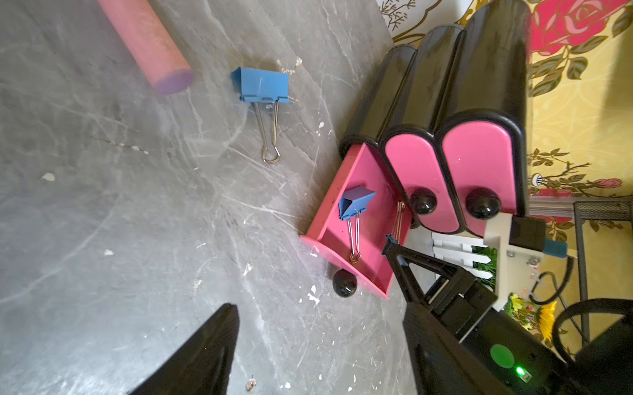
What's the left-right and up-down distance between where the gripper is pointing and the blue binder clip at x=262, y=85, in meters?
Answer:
0.050 to the left, 0.078 up
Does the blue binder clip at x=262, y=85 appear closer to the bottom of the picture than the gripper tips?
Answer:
no
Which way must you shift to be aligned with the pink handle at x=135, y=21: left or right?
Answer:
left
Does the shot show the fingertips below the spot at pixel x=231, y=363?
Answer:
no
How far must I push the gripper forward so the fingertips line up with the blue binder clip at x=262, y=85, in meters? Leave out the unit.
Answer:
0.156
